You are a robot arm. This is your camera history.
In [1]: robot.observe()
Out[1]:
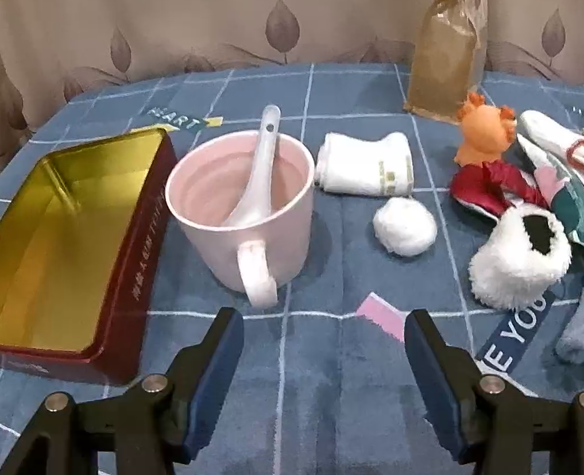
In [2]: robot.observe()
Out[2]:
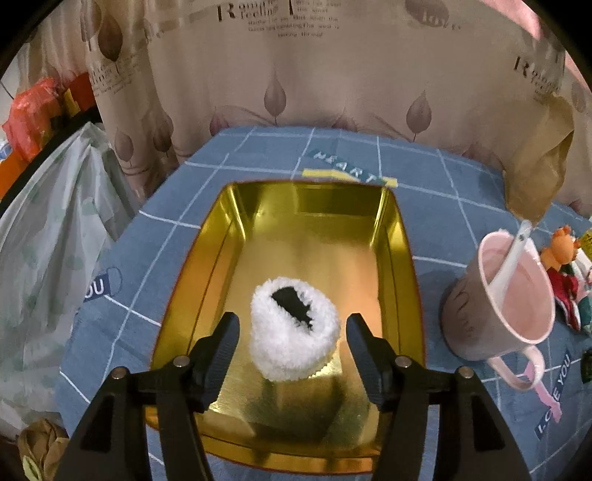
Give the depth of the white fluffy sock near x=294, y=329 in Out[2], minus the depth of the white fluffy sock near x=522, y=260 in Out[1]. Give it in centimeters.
-5.4 centimetres
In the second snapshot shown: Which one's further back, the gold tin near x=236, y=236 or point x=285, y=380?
the gold tin near x=236, y=236
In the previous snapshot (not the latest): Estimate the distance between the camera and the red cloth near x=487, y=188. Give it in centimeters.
24.6 centimetres
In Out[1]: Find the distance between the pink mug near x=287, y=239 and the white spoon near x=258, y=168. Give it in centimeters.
6.4 centimetres
